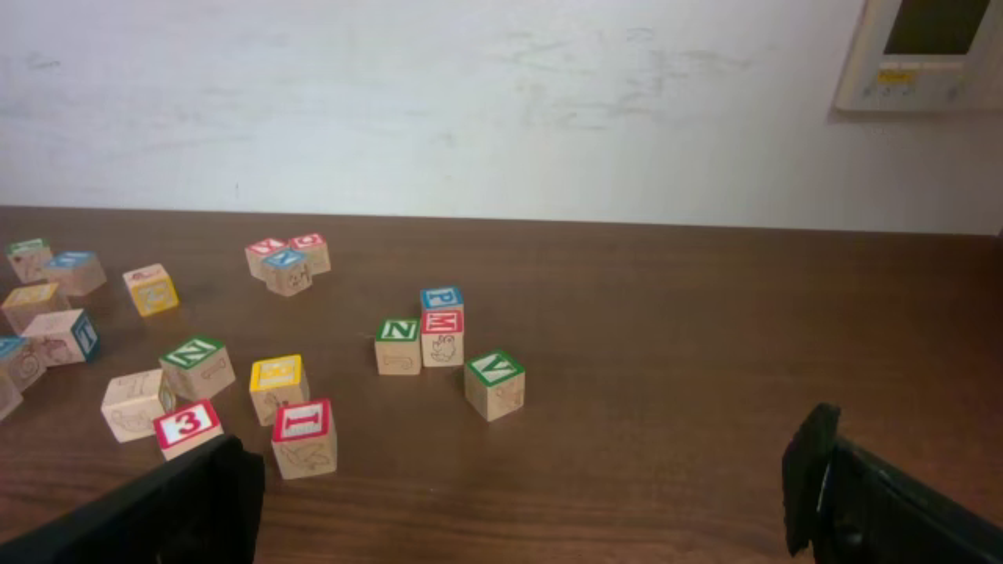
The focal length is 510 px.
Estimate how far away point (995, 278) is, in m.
0.513
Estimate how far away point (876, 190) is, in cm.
58.2
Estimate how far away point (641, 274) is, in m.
0.509
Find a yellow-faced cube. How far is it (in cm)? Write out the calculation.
Position in the image: (279, 389)
Opposite edges: (252, 395), (305, 384)
Size in the image = √((305 − 252)² + (395 − 384)²) = 54 px
Physical size ≈ 3.2 cm
Distance from the camera = focal length × physical size ÷ size in the image = 510 × 3.2 ÷ 54 = 30.2 cm
